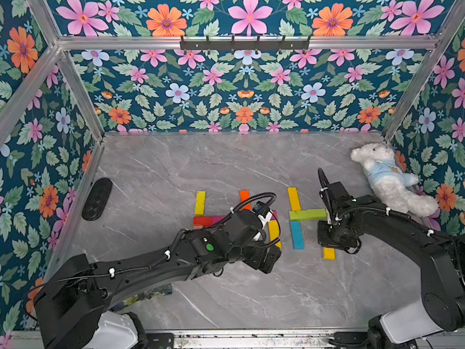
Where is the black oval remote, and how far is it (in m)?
(97, 199), 0.995 m
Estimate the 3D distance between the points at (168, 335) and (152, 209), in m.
0.384
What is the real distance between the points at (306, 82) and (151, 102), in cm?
58.2
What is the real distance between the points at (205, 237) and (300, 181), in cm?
58.8
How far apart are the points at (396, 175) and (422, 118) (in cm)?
24.4
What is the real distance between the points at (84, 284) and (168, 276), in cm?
12.8
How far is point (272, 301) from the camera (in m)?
0.827
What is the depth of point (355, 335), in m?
0.767
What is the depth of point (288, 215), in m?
0.985
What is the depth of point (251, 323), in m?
0.797
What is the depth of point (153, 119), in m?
1.213
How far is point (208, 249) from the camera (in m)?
0.578
